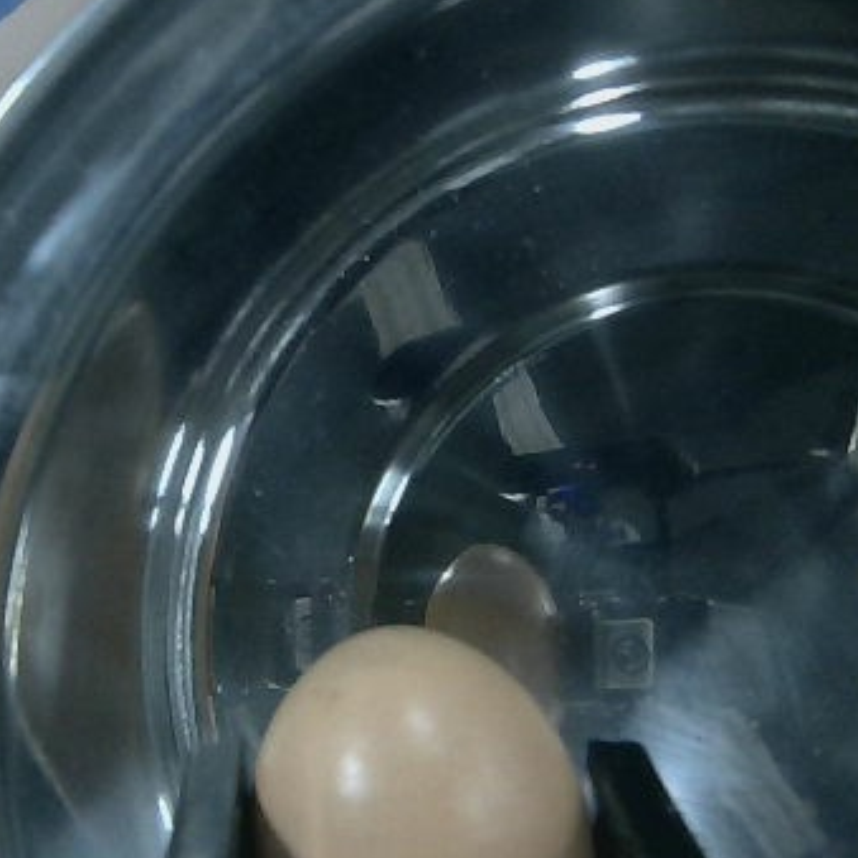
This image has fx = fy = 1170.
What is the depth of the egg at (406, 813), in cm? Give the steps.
Real size ≈ 3.9 cm
Endpoints: (256, 813), (585, 813)
Apparent size = 585 - 256 = 329 px
Depth = focal length * real size / apparent size = 1170 * 3.9 / 329 = 13.9 cm
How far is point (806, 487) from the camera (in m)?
0.21
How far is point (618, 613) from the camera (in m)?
0.22
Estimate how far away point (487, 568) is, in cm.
22.1
